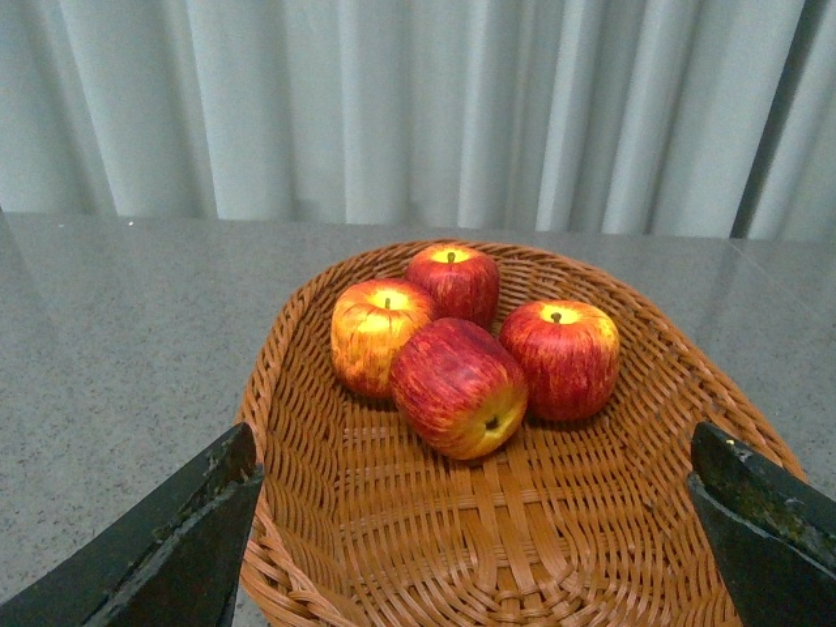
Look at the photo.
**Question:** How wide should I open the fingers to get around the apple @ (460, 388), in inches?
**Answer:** About 2.9 inches

